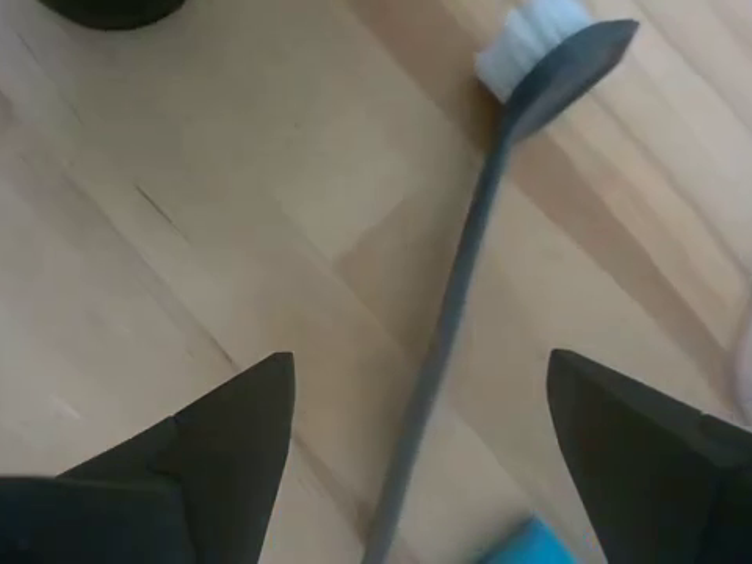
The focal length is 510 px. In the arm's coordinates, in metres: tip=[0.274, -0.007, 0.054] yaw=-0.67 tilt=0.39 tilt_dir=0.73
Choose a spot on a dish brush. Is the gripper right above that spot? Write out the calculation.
Dish brush: at (456, 296)
Spot straight below the gripper: (394, 343)
Error right in the picture ≈ 0.022 m
Error up in the picture ≈ 0.016 m
Picture right, in the arm's axes = (cos(yaw), sin(yaw)) = (cos(-0.67), sin(-0.67)) = (0.784, -0.621)
Picture up, in the arm's axes = (-sin(yaw), cos(yaw)) = (0.621, 0.784)
Move = error right × picture right + error up × picture up = 0.022 × (0.784, -0.621) + 0.016 × (0.621, 0.784) = (0.027, -0.001) m
Target = tip + move = (0.274, -0.007) + (0.027, -0.001) = (0.301, -0.008) m
Distance to move = √(0.027² + (-0.001)²) = 0.027 m
Lined up (within 0.02 m)? 0.027 ≥ 0.02, so no
